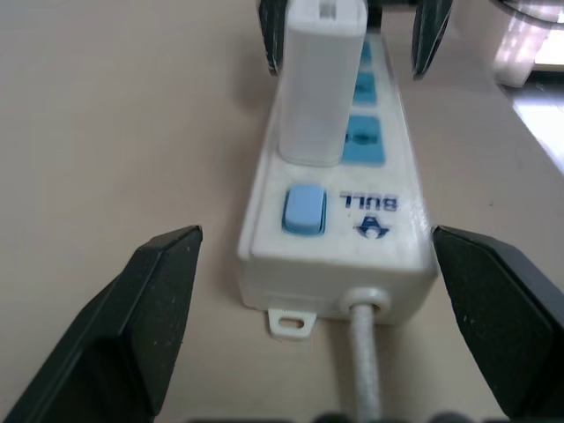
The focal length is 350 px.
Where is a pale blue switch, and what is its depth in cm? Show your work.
Pixel: (304, 209)
Edge pixels: (285, 208), (324, 211)
Span in pixels = sqrt((324 - 285)**2 + (211 - 208)**2) = 39 px
Real span ~ 1.2 cm
Distance = focal length * real span / span in pixels = 350 * 1.2 / 39 = 10.8 cm
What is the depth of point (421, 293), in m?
0.100
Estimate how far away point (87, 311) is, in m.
0.062
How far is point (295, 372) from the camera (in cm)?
10.6
